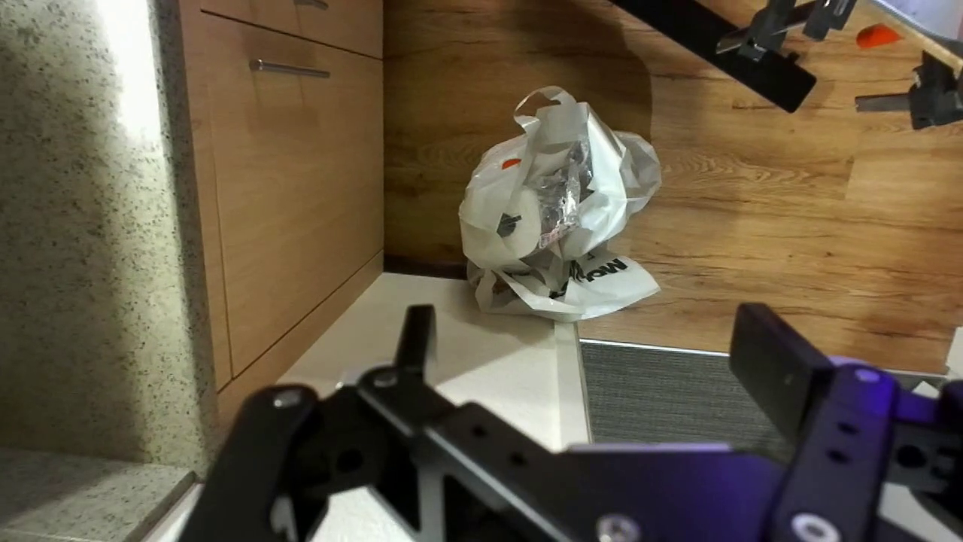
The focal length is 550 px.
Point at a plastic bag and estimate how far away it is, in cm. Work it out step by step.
Pixel: (566, 179)
Opposite edges: (463, 201), (643, 205)
Apparent size = √((643 − 463)² + (205 − 201)²) = 180 px
Physical size ≈ 37.6 cm
Depth = focal length × physical size / apparent size = 550 × 37.6 / 180 = 114.9 cm
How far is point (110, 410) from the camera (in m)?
0.58
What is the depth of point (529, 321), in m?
1.13
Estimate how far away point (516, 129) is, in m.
1.35
